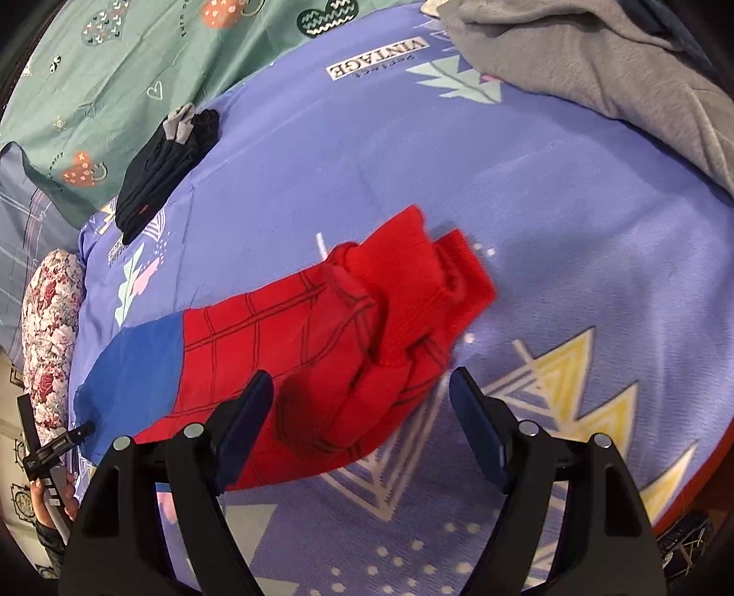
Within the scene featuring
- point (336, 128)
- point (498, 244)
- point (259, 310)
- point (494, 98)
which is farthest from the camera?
point (336, 128)

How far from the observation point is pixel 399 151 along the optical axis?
224 millimetres

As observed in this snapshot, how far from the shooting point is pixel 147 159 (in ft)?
1.12

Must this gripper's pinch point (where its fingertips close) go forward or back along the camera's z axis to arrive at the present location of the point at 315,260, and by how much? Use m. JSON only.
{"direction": "forward", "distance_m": 0.078}

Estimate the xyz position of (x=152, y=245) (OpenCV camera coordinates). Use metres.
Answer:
(-0.360, -0.091, 0.378)

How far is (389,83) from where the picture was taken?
11.54 inches

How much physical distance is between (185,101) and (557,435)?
77.7 centimetres

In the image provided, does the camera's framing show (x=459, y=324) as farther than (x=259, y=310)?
No

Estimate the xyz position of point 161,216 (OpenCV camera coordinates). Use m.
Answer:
(-0.346, -0.142, 0.378)

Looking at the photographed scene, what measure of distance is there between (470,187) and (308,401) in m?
0.17

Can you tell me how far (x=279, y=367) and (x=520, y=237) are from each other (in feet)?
0.54

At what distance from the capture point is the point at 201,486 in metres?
0.05

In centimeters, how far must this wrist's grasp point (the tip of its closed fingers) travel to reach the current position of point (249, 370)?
9.1

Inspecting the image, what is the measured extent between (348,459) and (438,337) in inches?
2.82

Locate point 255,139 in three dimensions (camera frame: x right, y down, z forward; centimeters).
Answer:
(-15.8, -23.4, 34.4)

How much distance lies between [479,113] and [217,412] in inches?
11.92

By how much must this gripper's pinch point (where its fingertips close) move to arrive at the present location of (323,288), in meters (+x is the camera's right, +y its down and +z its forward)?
(-0.026, -0.043, 0.046)

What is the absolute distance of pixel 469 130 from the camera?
207 millimetres

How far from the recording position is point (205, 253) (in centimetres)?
28.1

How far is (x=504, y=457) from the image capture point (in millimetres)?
62

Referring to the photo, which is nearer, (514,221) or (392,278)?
(392,278)

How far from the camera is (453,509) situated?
0.09 metres

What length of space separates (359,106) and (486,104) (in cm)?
15.2

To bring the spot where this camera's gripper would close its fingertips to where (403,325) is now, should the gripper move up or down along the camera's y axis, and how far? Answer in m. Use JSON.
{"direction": "up", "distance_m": 0.026}

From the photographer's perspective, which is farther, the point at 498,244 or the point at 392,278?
the point at 498,244

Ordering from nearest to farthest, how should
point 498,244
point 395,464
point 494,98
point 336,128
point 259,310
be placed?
point 395,464
point 498,244
point 259,310
point 494,98
point 336,128

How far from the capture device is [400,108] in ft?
0.85
